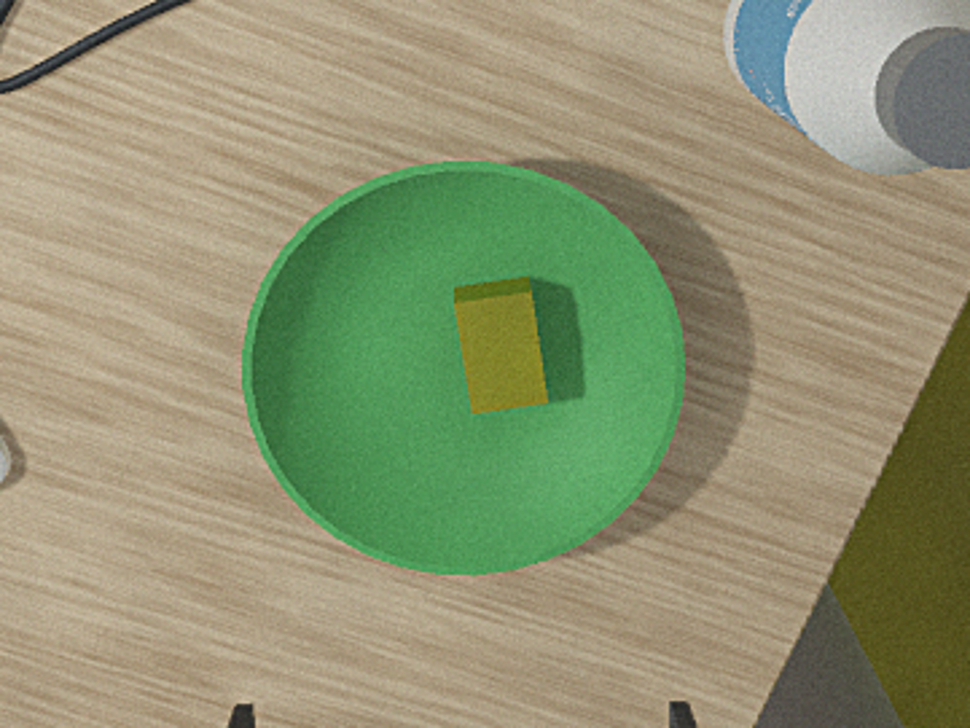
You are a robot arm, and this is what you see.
How much should the hand move in the plane normal to the approach direction to point right at the bottle near (877,63) (inches)? Use signs: + is left and down.
Answer: -3.8, -2.2
Compared with the jaws, is the bowl near (399,380) on the left or the right?
Answer: left
If we only count the gripper's forward direction, how far is the bottle near (877,63) from the fingertips (inches)?
Answer: 6.2
how far sideways is the block near (501,345) from the tool tip
Use inches. Use signs: + is left.
Answer: -0.5
how much to move the arm left or right and up or down so it lines up with pixel (364,157)
Use inches. Count left and down as positive.
Answer: 1.2, -0.4
